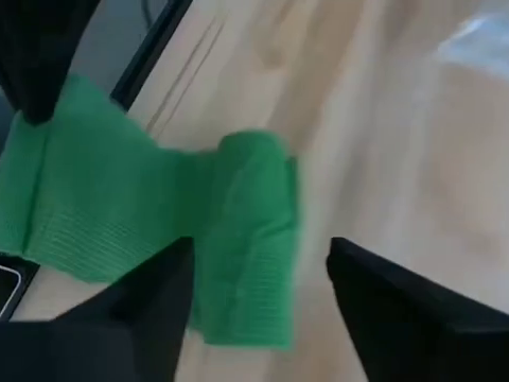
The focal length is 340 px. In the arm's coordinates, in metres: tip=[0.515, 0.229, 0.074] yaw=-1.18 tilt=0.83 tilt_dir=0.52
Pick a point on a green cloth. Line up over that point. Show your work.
Green cloth: at (92, 196)
Going straight down, the gripper lands at: (271, 282)
Error right in the image ≈ -0.091 m
Error up in the image ≈ 0.045 m
Image right, in the arm's axes = (cos(yaw), sin(yaw)) = (cos(-1.18), sin(-1.18)) = (0.381, -0.925)
Image up, in the arm's axes = (-sin(yaw), cos(yaw)) = (0.925, 0.381)
Move = error right × image right + error up × image up = -0.091 × (0.381, -0.925) + 0.045 × (0.925, 0.381) = (0.007, 0.101) m
Goal = tip + move = (0.515, 0.229) + (0.007, 0.101) = (0.522, 0.330) m
Distance to move = √(0.007² + 0.101²) = 0.101 m
Lined up to begin with (within 0.02 m)? 0.101 ≥ 0.02, so no
